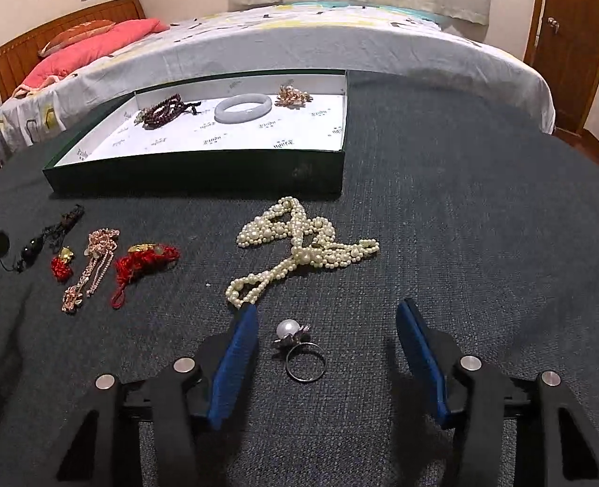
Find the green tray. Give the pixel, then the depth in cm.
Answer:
(192,176), 20.4 cm

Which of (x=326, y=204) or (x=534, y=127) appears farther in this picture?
(x=534, y=127)

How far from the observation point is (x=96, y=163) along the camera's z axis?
0.203m

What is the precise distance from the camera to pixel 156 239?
184mm

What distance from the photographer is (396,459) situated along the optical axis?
0.298 ft

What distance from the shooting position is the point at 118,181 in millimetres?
218

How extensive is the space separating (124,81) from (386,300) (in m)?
0.758

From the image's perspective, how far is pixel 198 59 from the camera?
1.614 feet

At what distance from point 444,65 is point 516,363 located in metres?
0.511

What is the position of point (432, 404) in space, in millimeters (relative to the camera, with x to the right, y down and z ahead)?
(34, 43, 61)

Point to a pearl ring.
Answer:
(300, 348)

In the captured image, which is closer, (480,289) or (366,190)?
(480,289)

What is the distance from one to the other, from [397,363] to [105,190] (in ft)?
0.907

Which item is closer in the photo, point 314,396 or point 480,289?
point 314,396

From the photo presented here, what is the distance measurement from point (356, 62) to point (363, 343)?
0.494m

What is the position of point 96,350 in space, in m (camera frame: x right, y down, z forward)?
(-0.120, 0.062, 0.131)

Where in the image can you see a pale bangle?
(244, 108)

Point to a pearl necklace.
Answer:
(305, 245)

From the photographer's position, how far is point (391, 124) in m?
0.280

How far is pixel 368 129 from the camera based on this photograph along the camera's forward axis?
0.271m

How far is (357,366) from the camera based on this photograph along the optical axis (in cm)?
12.2

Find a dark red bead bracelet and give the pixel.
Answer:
[164, 110]

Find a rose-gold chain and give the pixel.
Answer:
[93, 264]
